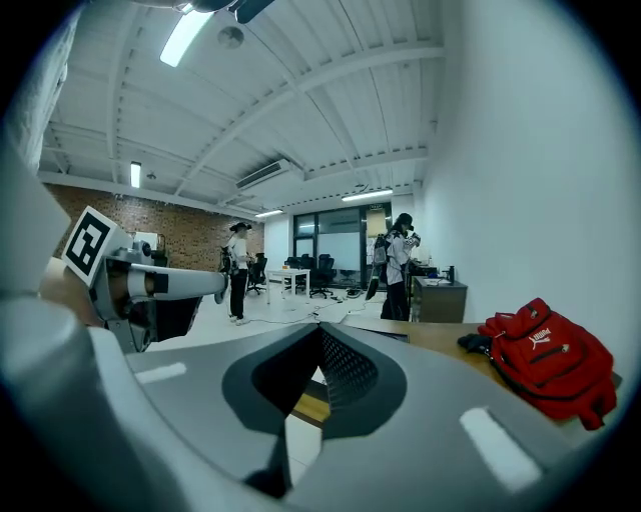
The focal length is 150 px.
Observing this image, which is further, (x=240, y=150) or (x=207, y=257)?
(x=207, y=257)

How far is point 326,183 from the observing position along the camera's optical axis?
3.465m

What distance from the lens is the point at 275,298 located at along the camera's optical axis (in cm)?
334.9

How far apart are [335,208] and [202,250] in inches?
166.27

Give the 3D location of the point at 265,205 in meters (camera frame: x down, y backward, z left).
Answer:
(-1.544, -4.778, 1.874)

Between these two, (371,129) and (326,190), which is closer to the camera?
(371,129)

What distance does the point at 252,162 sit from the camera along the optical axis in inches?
99.72

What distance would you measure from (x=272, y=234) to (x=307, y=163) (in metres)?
3.066

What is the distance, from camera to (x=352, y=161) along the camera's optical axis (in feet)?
8.233

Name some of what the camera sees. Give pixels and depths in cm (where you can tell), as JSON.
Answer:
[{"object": "red backpack", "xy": [549, 360]}, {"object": "wooden table", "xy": [442, 338], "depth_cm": 43.9}, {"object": "person", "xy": [401, 264], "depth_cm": 156.2}]

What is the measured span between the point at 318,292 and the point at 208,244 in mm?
3644

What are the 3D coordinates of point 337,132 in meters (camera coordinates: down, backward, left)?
(-1.766, -1.901, -0.221)

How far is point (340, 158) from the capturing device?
8.297 ft

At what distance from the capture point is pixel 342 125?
176.5 centimetres

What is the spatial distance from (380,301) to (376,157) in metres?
2.839

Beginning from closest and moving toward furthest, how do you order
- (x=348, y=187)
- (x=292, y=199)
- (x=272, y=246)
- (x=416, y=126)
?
1. (x=416, y=126)
2. (x=348, y=187)
3. (x=292, y=199)
4. (x=272, y=246)

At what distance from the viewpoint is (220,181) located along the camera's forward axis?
2.978 m

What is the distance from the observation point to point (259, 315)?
236.4 centimetres
